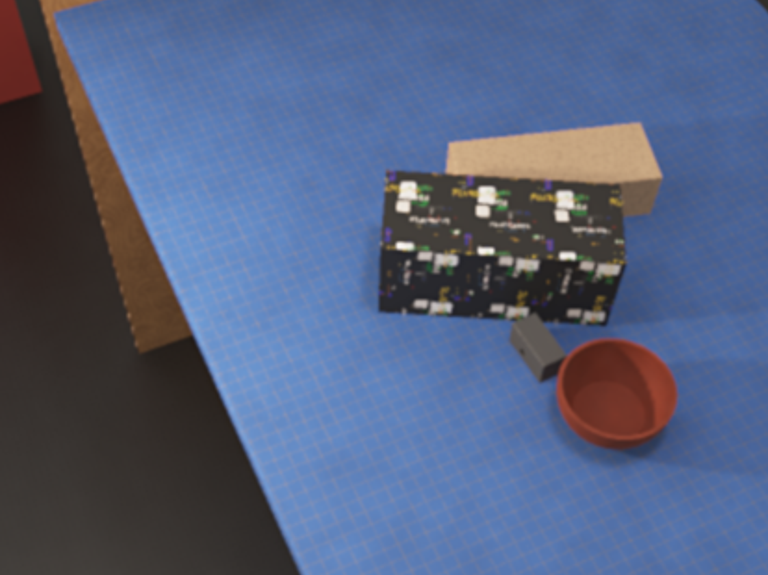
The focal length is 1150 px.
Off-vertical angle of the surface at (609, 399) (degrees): 90 degrees
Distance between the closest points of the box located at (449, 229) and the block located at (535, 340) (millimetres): 11 millimeters
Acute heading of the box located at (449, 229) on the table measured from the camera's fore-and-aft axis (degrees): 89 degrees
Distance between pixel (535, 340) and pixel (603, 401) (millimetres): 94 millimeters
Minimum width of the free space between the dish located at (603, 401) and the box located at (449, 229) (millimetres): 50 millimeters
